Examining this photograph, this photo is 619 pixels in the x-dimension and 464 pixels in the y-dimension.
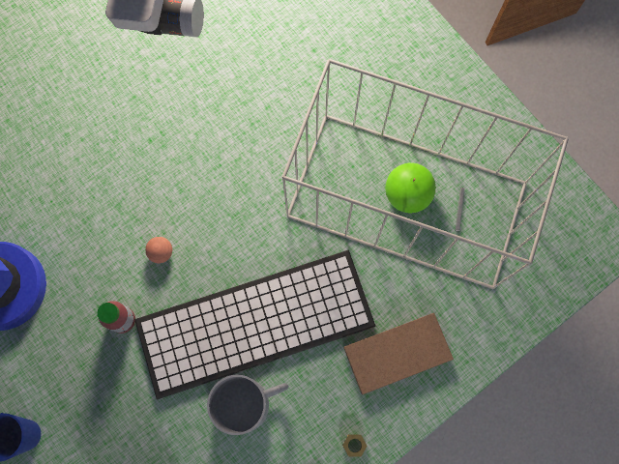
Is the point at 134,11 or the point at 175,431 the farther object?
the point at 175,431

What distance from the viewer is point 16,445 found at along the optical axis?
1110 mm

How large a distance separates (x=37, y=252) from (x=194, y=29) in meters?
0.51

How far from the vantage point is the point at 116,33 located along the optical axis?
1283 mm

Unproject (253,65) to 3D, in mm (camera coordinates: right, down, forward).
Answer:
(-97, -291, 1268)

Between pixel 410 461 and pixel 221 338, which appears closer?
pixel 221 338

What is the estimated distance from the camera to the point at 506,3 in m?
1.91

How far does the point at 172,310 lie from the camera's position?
114.9 cm

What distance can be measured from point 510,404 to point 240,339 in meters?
1.01

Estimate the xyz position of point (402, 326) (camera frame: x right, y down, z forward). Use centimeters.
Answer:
(14.6, 14.7, 113.6)

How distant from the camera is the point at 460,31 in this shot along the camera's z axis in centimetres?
213.4

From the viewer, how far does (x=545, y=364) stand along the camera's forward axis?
74.81 inches

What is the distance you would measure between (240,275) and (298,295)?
3.98 inches

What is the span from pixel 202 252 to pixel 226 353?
0.558 ft

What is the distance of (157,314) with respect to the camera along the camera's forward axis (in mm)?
1148

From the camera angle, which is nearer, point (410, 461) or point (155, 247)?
point (155, 247)

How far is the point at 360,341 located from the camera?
1130mm
